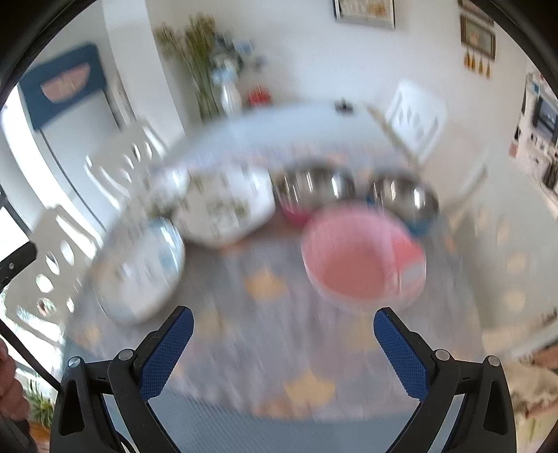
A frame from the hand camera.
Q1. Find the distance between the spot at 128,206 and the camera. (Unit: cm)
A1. 44.8 centimeters

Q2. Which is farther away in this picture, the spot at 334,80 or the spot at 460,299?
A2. The spot at 334,80

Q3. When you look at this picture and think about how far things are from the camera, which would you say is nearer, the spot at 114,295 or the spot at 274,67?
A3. The spot at 114,295

